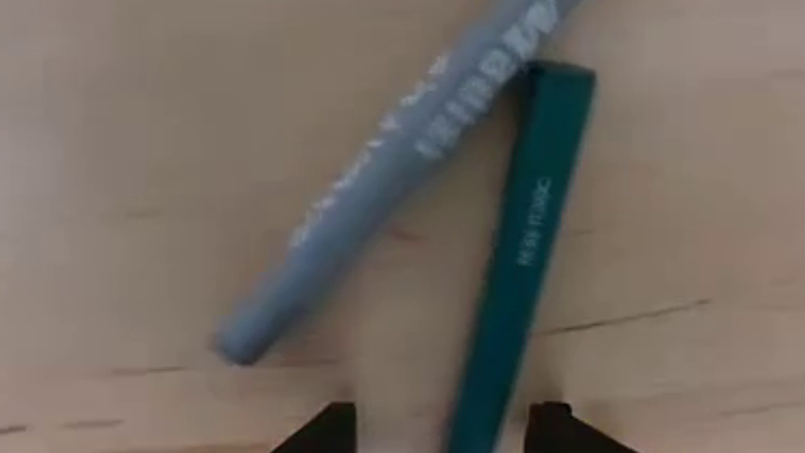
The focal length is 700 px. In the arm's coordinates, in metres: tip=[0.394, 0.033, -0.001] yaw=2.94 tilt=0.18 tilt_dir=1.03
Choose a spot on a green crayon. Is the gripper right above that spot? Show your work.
Green crayon: at (508, 311)
Spot straight below the gripper: (449, 430)
Gap right in the image: about 0.007 m
Gap up in the image: about 0.022 m
Image right, in the arm's axes = (cos(yaw), sin(yaw)) = (cos(2.94), sin(2.94)) = (-0.980, 0.200)
Image up, in the arm's axes = (-sin(yaw), cos(yaw)) = (-0.200, -0.980)
Move = gap right * image right + gap up * image up = 0.007 * (-0.980, 0.200) + 0.022 * (-0.200, -0.980) = (-0.011, -0.020) m
Goal = tip + move = (0.394, 0.033) + (-0.011, -0.020) = (0.383, 0.013) m
Length of the move = sqrt((-0.011)^2 + (-0.020)^2) = 0.023 m
Lined up (within 0.02 m)? 0.023 >= 0.02, so no
